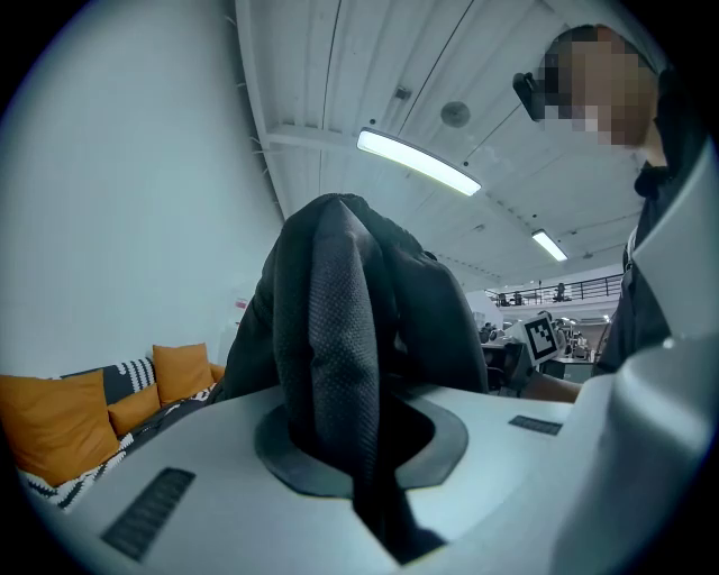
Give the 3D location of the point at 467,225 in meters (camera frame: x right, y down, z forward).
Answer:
(1.850, -1.042, 2.442)

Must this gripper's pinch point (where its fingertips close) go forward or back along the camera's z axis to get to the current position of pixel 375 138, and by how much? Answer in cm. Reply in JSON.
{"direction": "forward", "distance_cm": 96.1}

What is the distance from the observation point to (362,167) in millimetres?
1815

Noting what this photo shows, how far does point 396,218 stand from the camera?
2.760m

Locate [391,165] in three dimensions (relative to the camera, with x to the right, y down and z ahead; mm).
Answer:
(404, -1421, 1706)

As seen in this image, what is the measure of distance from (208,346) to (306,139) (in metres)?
2.298

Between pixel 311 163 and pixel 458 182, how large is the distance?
1699mm

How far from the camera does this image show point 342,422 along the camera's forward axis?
2.37 inches

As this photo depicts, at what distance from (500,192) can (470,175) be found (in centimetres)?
86.6

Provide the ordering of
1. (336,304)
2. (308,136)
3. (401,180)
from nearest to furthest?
1. (336,304)
2. (308,136)
3. (401,180)

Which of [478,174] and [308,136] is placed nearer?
[308,136]

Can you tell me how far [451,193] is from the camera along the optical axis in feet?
6.240

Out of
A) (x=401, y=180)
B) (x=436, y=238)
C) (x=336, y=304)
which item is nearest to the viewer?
(x=336, y=304)

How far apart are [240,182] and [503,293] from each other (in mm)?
9284

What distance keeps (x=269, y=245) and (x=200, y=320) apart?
182.2 cm

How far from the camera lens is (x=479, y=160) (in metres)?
1.282

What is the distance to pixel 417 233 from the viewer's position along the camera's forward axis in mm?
3077

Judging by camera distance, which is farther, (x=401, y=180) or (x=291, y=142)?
(x=401, y=180)

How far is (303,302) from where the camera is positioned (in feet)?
0.245

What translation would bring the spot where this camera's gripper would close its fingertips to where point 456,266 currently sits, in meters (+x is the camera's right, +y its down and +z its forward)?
(2.542, -0.586, 3.846)

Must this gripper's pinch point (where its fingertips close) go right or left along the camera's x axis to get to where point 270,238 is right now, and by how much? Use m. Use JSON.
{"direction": "left", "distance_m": 1.511}

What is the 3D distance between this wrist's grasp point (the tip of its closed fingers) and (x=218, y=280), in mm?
1989

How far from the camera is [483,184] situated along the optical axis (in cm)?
157.3

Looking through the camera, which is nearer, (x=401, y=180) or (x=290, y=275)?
(x=290, y=275)

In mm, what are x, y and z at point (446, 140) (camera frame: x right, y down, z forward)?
(854, -1399, 1203)

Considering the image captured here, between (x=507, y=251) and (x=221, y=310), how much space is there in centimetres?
485.9

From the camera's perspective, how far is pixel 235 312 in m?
1.672
